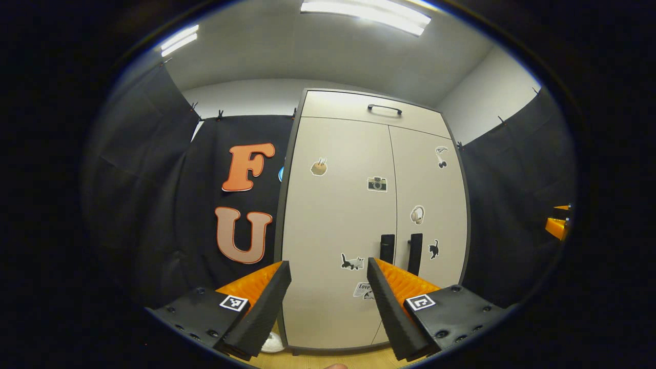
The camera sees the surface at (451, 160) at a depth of 40.1 centimetres.
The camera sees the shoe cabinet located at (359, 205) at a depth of 36.1 centimetres.
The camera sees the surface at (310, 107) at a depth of 46.1 centimetres.
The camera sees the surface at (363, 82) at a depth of 203.6 centimetres.
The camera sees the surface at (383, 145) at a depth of 41.6 centimetres.
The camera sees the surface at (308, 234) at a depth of 33.6 centimetres.
